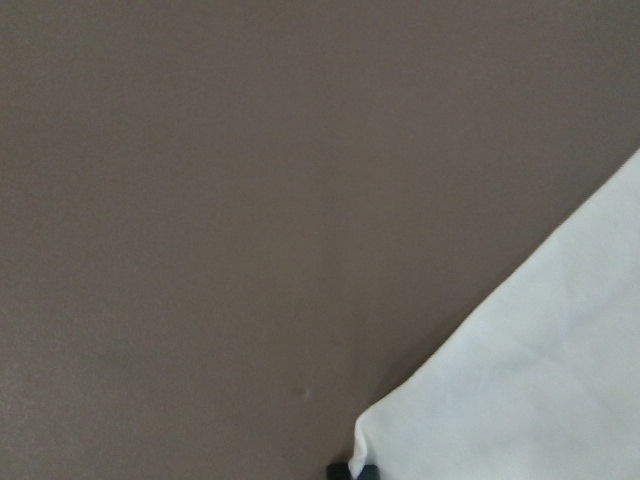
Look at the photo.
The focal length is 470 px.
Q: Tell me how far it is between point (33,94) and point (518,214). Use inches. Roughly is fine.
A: 6 in
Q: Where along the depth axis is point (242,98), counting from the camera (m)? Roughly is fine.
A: 0.14 m
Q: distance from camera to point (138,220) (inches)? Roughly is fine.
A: 6 in
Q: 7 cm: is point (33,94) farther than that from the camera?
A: yes
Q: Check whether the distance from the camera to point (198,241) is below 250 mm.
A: yes
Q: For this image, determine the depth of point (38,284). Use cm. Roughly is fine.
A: 15 cm
